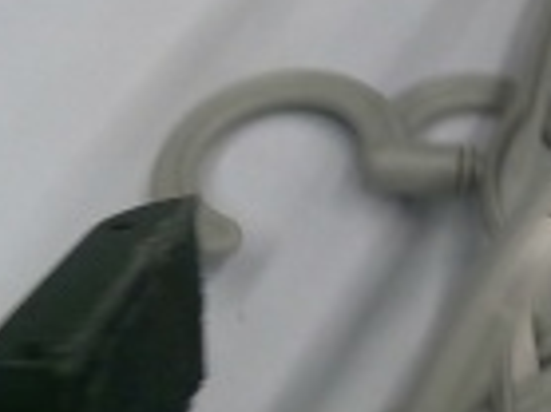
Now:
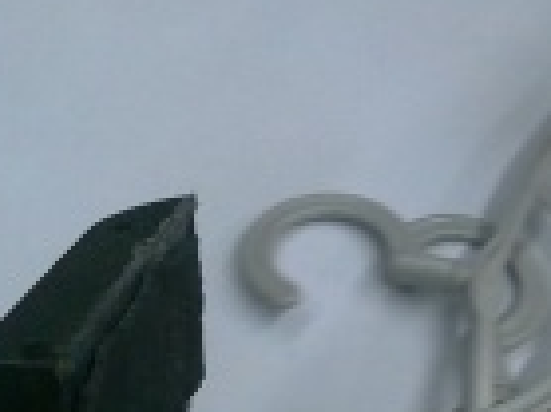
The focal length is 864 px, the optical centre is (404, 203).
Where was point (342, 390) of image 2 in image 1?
[318, 364]
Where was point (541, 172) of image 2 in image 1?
out of view
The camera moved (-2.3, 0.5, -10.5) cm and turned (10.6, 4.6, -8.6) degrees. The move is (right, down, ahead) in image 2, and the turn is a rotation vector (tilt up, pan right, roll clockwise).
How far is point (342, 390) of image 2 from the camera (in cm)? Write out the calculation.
In image 1: (318, 364)
Lens distortion: small
Without the rotation = (318, 364) rotated by (-10.6, -4.6, 8.6) degrees = (204, 519)
Parallax in x = 204 − 342 = -138 px
Pixels from centre = 204 − 404 = -200 px
Depth = (focal length × move right − pixels from centre × move ahead) ÷ parallax = (864 × (-2.3) − (-200) × (-10.5)) ÷ (-138) = (-1987.2 − 2100) ÷ (-138) = -4087.2 ÷ (-138) = 29.6 cm
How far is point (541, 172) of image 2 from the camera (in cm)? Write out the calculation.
In image 1: out of view, so can't triangulate
Depth by eye ≈ 36.5 cm
